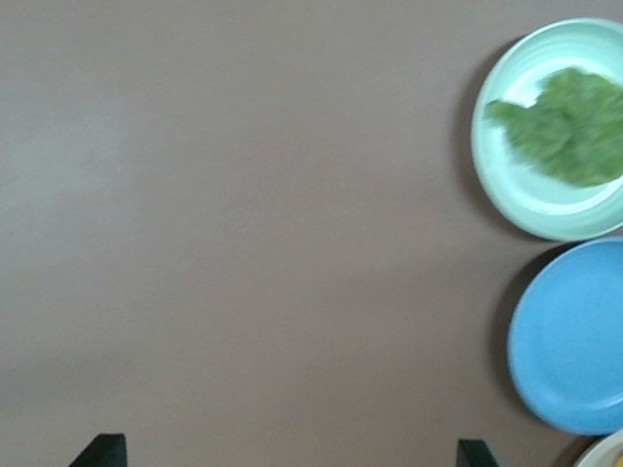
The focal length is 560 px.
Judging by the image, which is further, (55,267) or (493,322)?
(493,322)

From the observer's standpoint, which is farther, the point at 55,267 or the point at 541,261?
the point at 541,261

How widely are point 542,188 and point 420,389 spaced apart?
229 millimetres

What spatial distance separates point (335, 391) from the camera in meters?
0.542

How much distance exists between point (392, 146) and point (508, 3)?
0.169 metres

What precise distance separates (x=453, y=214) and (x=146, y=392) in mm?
338

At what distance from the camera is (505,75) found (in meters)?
0.506

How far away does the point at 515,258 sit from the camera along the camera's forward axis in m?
0.542

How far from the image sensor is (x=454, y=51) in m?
0.517

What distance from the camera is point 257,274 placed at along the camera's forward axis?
0.524m

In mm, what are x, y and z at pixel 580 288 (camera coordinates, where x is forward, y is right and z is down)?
(542, 267, 55)

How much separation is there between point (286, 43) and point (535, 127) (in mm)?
239

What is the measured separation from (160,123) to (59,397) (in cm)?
27.2

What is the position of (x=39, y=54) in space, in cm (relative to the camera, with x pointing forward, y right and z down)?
(49.1, -23.4, -15.4)

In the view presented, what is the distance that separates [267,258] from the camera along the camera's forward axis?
0.523 m

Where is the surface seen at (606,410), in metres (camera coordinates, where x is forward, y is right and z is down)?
(0.553, 0.301, 0.181)

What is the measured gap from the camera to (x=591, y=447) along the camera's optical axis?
0.550 m

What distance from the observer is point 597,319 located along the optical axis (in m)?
0.547

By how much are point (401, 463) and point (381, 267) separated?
0.668ft

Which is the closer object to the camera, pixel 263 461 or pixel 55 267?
pixel 55 267

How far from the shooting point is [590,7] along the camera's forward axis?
0.523 m
